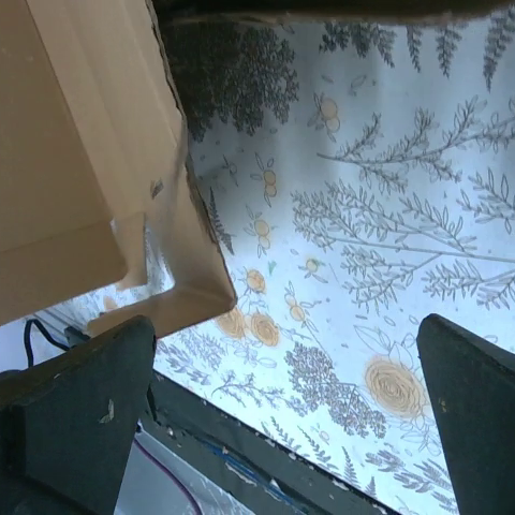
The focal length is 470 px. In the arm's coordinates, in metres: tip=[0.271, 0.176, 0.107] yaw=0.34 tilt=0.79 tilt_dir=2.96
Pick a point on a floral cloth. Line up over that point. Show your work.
Floral cloth: pixel (475, 172)
Where the gripper would land: (433, 219)
Error right in the picture ≈ 0.015 m
Error up in the picture ≈ 0.025 m
Picture right, in the arm's axes = (cos(yaw), sin(yaw)) = (cos(0.34), sin(0.34)) = (0.943, 0.333)
Picture up, in the arm's axes = (-sin(yaw), cos(yaw)) = (-0.333, 0.943)
Move = error right × picture right + error up × picture up = 0.015 × (0.943, 0.333) + 0.025 × (-0.333, 0.943) = (0.006, 0.029) m
Goal = tip + move = (0.271, 0.176) + (0.006, 0.029) = (0.277, 0.205) m
Distance to move = √(0.006² + 0.029²) = 0.030 m
Lined up before moving (within 0.02 m)? 0.030 ≥ 0.02, so no
